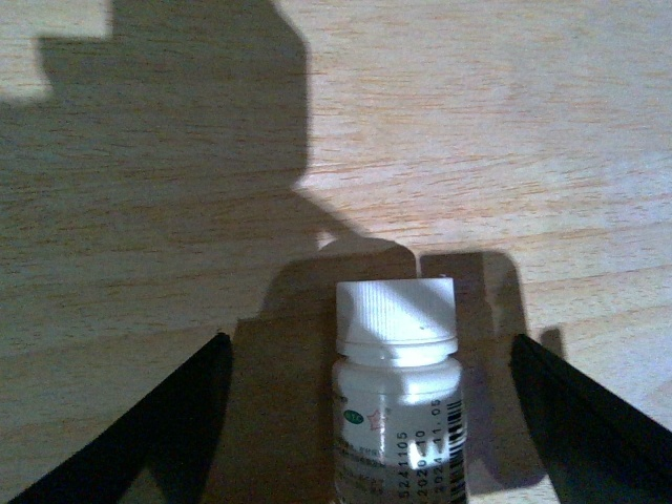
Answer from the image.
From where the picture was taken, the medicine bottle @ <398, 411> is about 8.1 centimetres away.
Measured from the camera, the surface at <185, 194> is 10.6 centimetres away.
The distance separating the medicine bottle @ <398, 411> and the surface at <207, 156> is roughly 7.6 centimetres.
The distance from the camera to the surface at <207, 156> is 10.7 centimetres.
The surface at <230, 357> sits 9.8 centimetres from the camera.
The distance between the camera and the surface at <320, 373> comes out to 10.8 centimetres.
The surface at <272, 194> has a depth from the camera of 10.9 centimetres.
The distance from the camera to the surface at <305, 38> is 11.3 centimetres.
